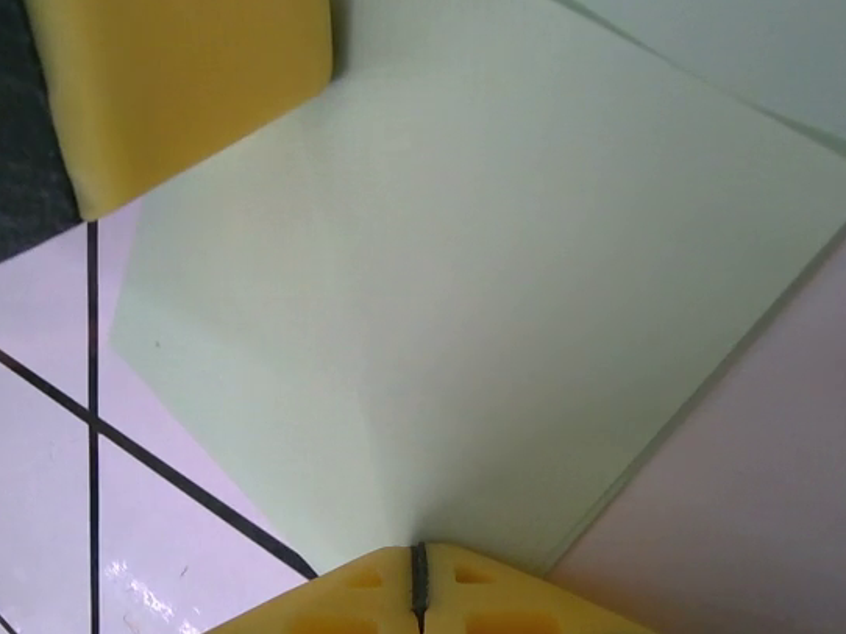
Prompt: Is the arm lined up on the paper located at <430, 303>, give or take 0.7 inches?
a: No
b: Yes
Response: a

